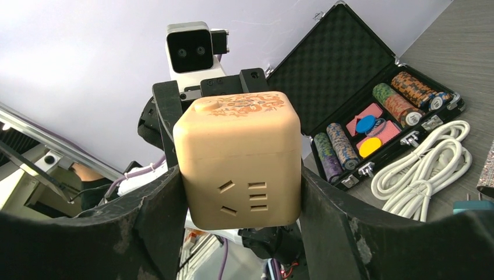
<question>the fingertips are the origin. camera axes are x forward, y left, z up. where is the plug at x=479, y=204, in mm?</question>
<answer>(172, -300, -65)</answer>
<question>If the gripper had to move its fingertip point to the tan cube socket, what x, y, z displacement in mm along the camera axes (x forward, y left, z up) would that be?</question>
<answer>(-42, 2, 17)</answer>
